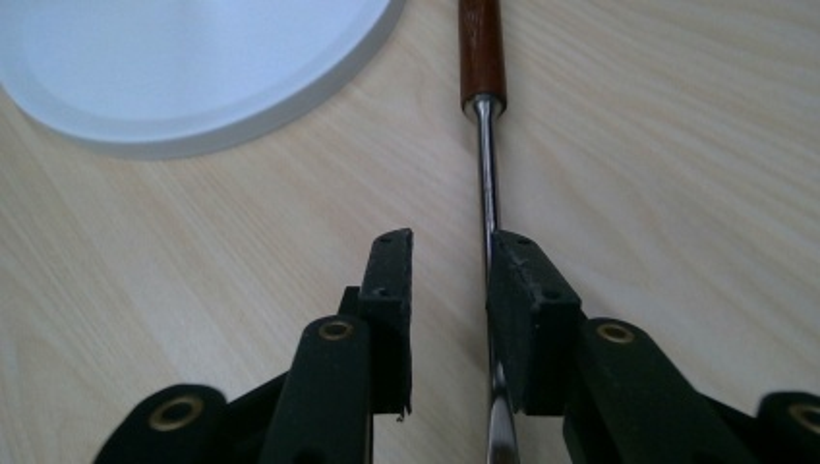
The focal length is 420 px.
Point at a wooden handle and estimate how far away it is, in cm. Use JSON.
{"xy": [482, 78], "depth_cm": 15.8}
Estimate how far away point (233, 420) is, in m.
0.061
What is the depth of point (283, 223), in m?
0.163
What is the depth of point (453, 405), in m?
0.133
